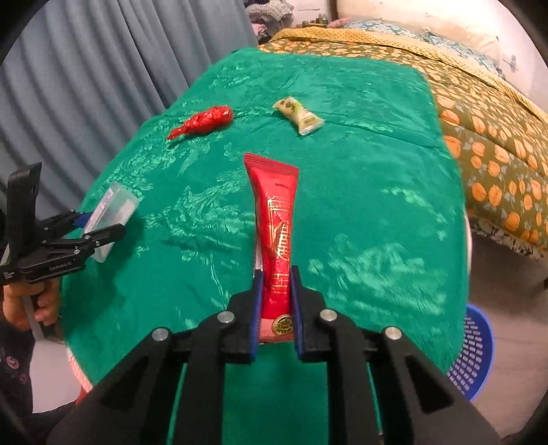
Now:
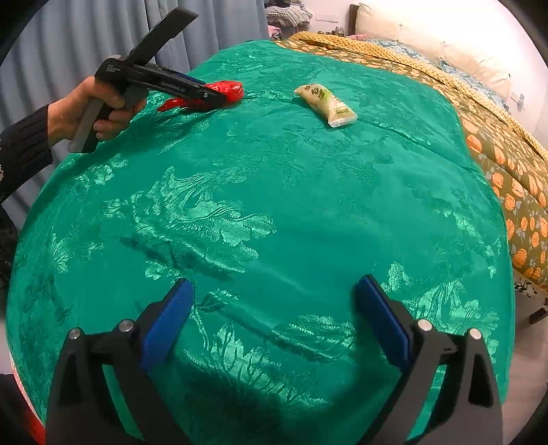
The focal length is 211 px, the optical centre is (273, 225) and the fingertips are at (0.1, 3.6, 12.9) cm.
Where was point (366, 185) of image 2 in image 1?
[327, 180]
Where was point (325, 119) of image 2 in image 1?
[297, 128]
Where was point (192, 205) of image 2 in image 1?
[206, 212]
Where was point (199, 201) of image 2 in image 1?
[210, 208]
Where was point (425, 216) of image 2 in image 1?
[377, 198]
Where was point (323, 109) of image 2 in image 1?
[295, 120]
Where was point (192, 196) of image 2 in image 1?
[206, 205]
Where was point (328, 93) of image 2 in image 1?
[298, 106]
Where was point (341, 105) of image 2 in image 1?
[308, 115]
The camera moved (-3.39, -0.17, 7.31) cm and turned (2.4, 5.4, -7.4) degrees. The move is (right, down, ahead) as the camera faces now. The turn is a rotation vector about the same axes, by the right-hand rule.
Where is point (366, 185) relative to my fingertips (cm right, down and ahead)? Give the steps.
Match in image 1: (327, 180)
Lens distortion: too large to triangulate
Depth: about 15.7 cm
Right of the camera: about 7.5 cm
Down from the camera: about -3.3 cm
From the fingertips = (right, down, depth) - fingertips = (7.5, -3.3, 15.7) - (0.1, 3.6, 12.9) = (7.4, -6.9, 2.8) cm
Between the fingers? no
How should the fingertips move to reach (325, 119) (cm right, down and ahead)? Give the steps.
Match in image 1: (297, 128)
Lens distortion: noticeable, but triangulation still works here
Corrected for the turn = (297, 128) rotated by (-2.4, -5.4, 7.4) degrees = (288, 142)
Disparity in x = 288 - 325 = -37 px
Pixels from centre = 288 - 273 = 15 px
Depth = (focal length * move right - pixels from centre * move ahead) / disparity = (211 * (-3.39) - 15 * 7.31) / (-37) = (-715.29 - 109.65) / (-37) = -824.94 / (-37) = 22.3 cm
Right of the camera: about 6.2 cm
Down from the camera: about -12.7 cm
From the fingertips = (right, down, depth) - fingertips = (6.2, -12.7, 22.3) - (0.1, 3.6, 12.9) = (6.1, -16.3, 9.4) cm
Between the fingers? no
